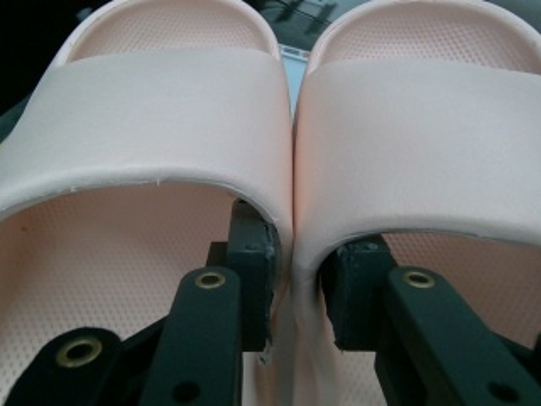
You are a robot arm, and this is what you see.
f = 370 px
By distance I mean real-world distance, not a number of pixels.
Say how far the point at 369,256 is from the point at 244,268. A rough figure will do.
1 inch.
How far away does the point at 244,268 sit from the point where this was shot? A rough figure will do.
3 inches.
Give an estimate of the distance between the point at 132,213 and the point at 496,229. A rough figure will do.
6 inches.
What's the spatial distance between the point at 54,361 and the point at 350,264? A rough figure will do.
2 inches.
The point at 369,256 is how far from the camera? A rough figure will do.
3 inches.
